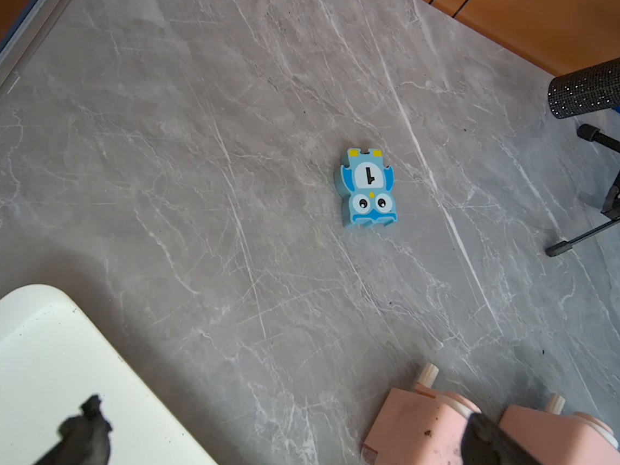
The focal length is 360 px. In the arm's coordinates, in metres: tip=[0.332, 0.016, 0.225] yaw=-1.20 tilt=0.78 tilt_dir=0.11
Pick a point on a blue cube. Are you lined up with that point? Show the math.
Blue cube: pixel (369, 189)
Where the gripper would land if lowered straight down: (224, 370)
Gap right in the image ≈ 0.125 m
Gap up in the image ≈ 0.149 m
Image right, in the arm's axes = (cos(yaw), sin(yaw)) = (cos(-1.20), sin(-1.20)) = (0.362, -0.932)
Image up, in the arm's axes = (-sin(yaw), cos(yaw)) = (0.932, 0.362)
Move = gap right · image right + gap up · image up = 0.125 · (0.362, -0.932) + 0.149 · (0.932, 0.362) = (0.184, -0.063) m
Goal = tip + move = (0.332, 0.016) + (0.184, -0.063) = (0.516, -0.047) m
Distance to move = √(0.184² + (-0.063)²) = 0.194 m
Lined up (within 0.02 m)? 0.194 ≥ 0.02, so no
